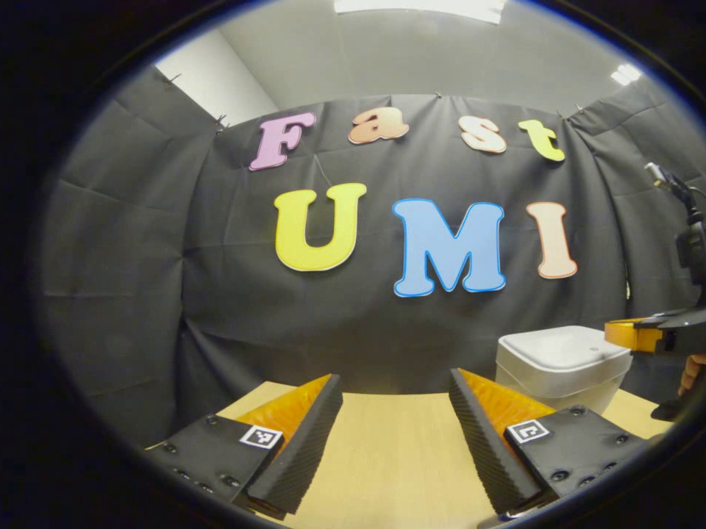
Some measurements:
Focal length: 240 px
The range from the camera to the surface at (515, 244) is 22.7in.
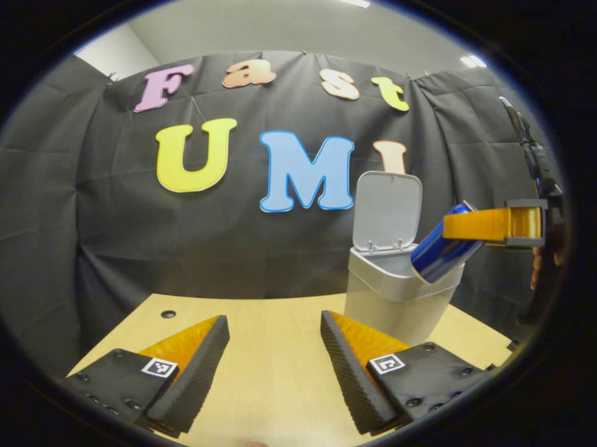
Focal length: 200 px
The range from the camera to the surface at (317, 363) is 14.8in.
